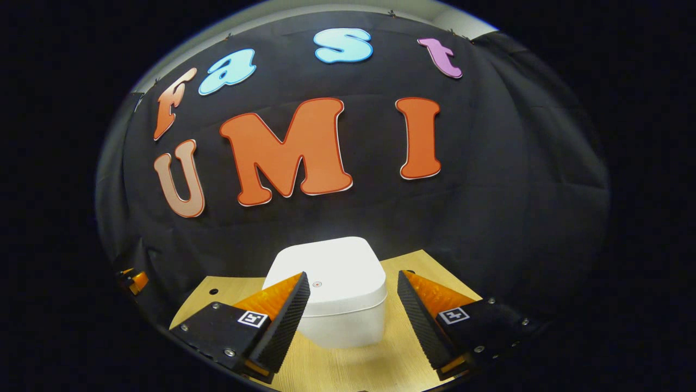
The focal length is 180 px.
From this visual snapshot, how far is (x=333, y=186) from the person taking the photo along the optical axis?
460 millimetres

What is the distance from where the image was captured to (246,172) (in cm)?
40.5

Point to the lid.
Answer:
(326,267)

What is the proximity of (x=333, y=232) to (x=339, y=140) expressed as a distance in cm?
30.7

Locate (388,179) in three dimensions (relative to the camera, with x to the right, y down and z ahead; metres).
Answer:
(0.112, -0.068, 0.485)

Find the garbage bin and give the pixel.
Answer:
(331,294)

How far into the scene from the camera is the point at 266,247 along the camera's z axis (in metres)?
0.498

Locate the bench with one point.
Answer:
(380, 365)

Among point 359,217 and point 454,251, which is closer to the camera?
point 359,217

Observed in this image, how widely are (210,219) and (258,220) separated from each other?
0.188 m

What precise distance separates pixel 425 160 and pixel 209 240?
0.781 metres

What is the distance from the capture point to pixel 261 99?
334 mm

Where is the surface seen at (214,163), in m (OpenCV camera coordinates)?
(-0.384, -0.119, 0.376)

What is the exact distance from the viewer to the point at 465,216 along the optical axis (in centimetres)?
56.0

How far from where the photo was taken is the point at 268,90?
32.6 centimetres

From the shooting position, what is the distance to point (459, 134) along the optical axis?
1.465ft

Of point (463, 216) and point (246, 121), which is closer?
point (246, 121)

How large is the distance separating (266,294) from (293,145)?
1.281 feet

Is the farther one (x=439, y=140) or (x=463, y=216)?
(x=463, y=216)

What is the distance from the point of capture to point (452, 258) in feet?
2.143
